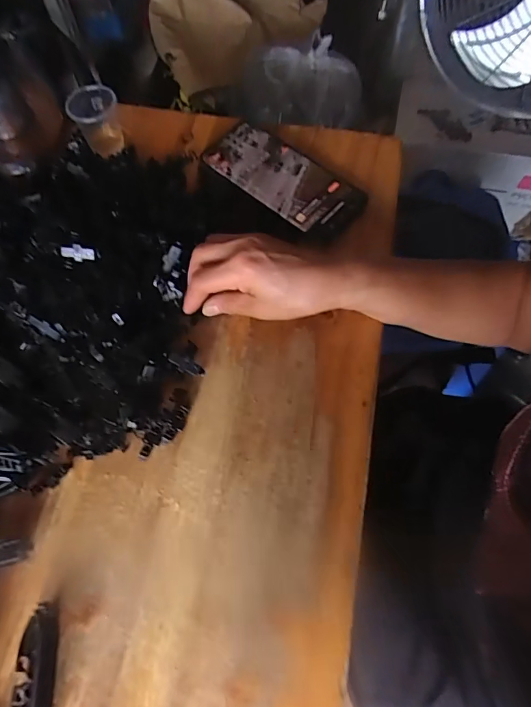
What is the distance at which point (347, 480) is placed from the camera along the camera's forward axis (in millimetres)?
323

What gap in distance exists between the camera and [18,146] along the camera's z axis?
0.420 m

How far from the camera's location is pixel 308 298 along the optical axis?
320mm

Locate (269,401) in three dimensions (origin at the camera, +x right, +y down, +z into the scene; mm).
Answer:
(2, 38, 347)

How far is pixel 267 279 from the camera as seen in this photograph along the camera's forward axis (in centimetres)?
31.3

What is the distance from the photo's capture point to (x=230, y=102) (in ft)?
2.608

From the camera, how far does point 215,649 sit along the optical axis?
28.2 cm

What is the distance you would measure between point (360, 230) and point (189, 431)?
23.5 cm

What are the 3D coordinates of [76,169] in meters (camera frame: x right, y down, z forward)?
(-0.195, -0.191, 0.426)

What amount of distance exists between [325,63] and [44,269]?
623mm

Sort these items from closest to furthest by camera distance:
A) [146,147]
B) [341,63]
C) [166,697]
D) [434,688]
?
[166,697], [434,688], [146,147], [341,63]

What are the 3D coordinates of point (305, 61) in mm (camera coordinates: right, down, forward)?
(65, -487, 711)

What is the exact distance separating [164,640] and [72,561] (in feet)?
0.274

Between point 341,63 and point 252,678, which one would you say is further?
point 341,63

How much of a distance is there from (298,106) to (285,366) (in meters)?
0.593

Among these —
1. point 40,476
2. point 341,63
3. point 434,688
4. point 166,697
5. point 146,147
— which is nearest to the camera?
point 166,697

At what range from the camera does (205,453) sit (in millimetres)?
330

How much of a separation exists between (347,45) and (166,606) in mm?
1032

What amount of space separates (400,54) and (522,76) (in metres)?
0.206

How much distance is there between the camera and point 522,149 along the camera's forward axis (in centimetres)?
78.5

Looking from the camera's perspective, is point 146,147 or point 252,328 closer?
point 252,328

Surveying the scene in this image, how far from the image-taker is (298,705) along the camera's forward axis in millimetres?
270

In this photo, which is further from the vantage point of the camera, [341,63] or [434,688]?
[341,63]
